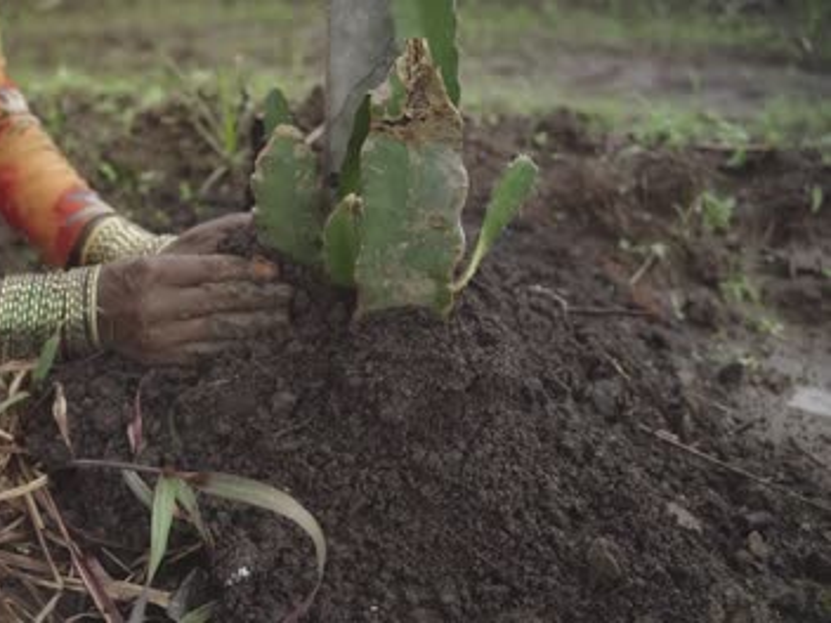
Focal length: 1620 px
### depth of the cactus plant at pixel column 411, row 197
1.35 metres

